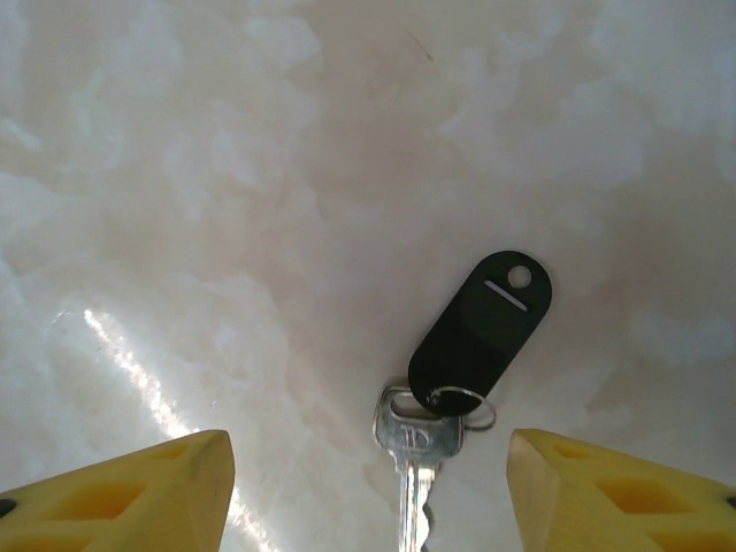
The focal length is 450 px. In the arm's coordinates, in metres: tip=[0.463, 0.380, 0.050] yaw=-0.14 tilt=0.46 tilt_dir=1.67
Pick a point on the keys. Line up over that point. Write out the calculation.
Keys: pixel (416, 441)
Spot straight below the gripper: (384, 406)
Offset right in the picture ≈ 0.008 m
Offset up in the picture ≈ -0.009 m
Picture right, in the arm's axes = (cos(yaw), sin(yaw)) = (cos(-0.14), sin(-0.14)) = (0.990, -0.140)
Picture up, in the arm's axes = (-sin(yaw), cos(yaw)) = (0.140, 0.990)
Move = offset right × picture right + offset up × picture up = 0.008 × (0.990, -0.140) + (-0.009) × (0.140, 0.990) = (0.007, -0.010) m
New position = tip + move = (0.463, 0.380) + (0.007, -0.010) = (0.470, 0.370) m
Distance to move = √(0.007² + (-0.010)²) = 0.012 m
Lined up already (within 0.02 m)? 0.012 < 0.02, so yes
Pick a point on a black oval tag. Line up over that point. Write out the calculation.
Black oval tag: pixel (481, 334)
Spot straight below the gripper: (384, 406)
Offset right in the picture ≈ 0.026 m
Offset up in the picture ≈ 0.022 m
Picture right, in the arm's axes = (cos(yaw), sin(yaw)) = (cos(-0.14), sin(-0.14)) = (0.990, -0.140)
Picture up, in the arm's axes = (-sin(yaw), cos(yaw)) = (0.140, 0.990)
Move = offset right × picture right + offset up × picture up = 0.026 × (0.990, -0.140) + 0.022 × (0.140, 0.990) = (0.029, 0.018) m
New position = tip + move = (0.463, 0.380) + (0.029, 0.018) = (0.492, 0.398) m
Distance to move = √(0.029² + 0.018²) = 0.034 m
Lined up already (within 0.02 m)? 0.034 ≥ 0.02, so no
